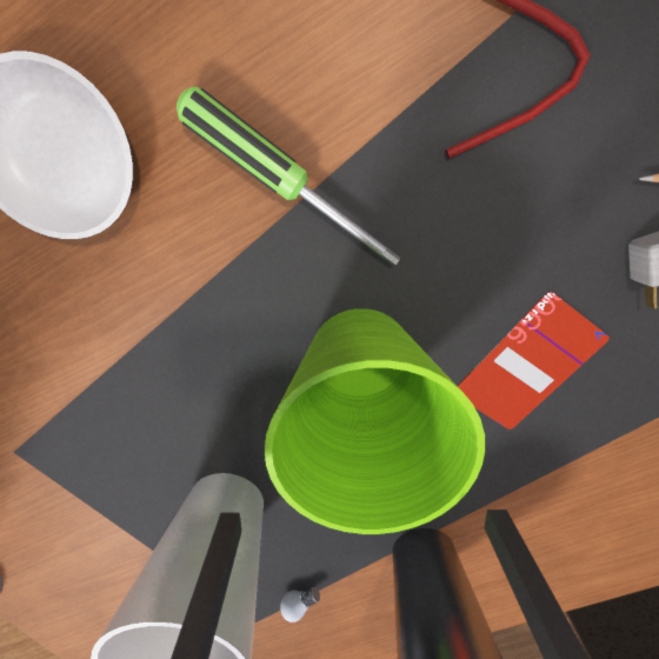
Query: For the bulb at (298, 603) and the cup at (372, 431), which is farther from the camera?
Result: bulb
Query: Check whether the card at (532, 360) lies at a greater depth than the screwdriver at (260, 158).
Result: yep
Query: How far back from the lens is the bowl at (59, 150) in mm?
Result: 191
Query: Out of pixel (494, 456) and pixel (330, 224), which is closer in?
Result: pixel (330, 224)
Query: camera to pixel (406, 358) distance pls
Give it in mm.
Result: 141
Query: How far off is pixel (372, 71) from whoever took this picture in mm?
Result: 179
